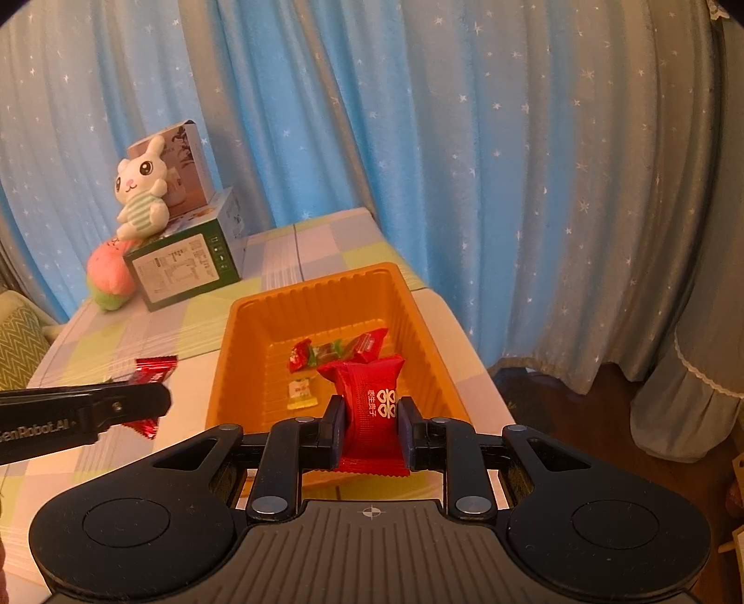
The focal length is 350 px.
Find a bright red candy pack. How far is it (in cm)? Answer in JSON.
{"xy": [365, 386], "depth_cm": 14.5}
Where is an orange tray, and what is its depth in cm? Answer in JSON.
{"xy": [344, 305], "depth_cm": 44.7}
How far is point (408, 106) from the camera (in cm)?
71.3
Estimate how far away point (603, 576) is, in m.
0.033
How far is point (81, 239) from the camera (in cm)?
92.1
